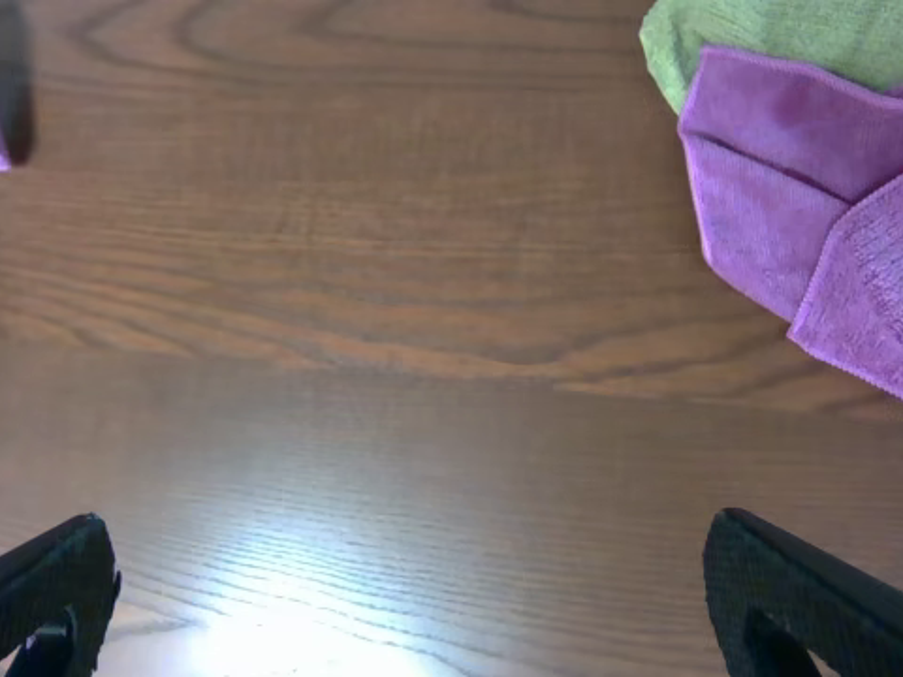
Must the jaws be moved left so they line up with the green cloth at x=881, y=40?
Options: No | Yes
No
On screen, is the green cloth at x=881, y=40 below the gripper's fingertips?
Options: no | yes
no
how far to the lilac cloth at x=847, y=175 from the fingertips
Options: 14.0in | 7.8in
14.0in
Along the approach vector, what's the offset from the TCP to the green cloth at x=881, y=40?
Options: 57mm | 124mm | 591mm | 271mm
271mm
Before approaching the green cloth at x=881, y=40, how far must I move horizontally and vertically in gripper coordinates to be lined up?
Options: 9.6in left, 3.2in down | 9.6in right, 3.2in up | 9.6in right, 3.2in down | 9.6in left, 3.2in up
9.6in right, 3.2in up
